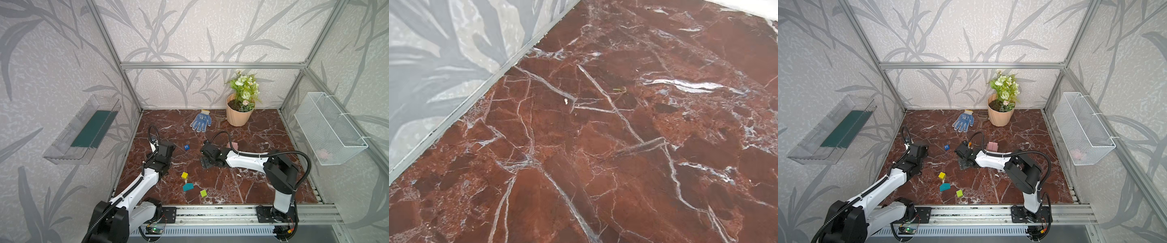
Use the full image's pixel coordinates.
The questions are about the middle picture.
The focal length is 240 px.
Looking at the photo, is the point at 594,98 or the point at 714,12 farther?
the point at 714,12

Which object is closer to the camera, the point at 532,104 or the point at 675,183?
the point at 675,183

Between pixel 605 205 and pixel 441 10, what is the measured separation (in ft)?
0.942

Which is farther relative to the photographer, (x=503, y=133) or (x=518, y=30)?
(x=518, y=30)

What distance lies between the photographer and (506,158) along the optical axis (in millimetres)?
263

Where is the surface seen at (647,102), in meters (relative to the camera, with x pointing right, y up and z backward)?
(0.079, 0.021, -0.304)

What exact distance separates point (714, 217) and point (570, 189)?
14.0cm

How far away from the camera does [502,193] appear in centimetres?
24.0

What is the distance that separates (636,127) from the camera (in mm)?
283

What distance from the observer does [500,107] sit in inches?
11.97

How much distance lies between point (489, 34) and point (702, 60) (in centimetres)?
31.0

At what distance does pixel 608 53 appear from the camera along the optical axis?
14.03 inches

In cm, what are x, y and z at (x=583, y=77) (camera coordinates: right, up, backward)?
(-0.1, 5.3, -33.0)

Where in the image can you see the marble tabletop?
[610, 118]

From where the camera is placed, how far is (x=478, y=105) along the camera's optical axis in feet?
1.006

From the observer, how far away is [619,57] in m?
0.352

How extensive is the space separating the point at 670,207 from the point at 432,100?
32.4cm

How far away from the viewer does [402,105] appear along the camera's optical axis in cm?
30.1
